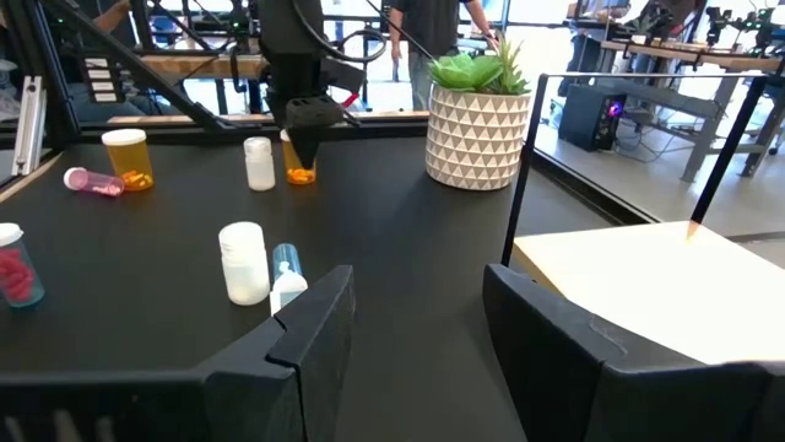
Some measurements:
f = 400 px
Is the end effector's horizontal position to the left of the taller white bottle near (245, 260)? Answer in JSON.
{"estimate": false}
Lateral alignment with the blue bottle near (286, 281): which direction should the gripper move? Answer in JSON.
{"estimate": "left"}
